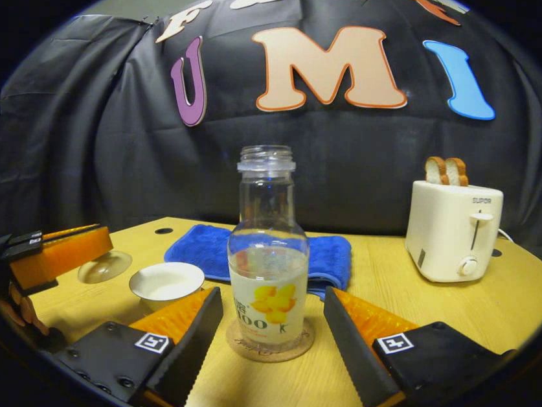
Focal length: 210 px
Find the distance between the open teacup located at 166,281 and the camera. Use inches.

It's 7.9 in away.

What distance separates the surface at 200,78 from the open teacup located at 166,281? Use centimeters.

Just about 54.3 cm.

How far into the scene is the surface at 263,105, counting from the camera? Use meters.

About 0.489 m.

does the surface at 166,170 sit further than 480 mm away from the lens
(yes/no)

Yes

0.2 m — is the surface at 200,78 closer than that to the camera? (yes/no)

No

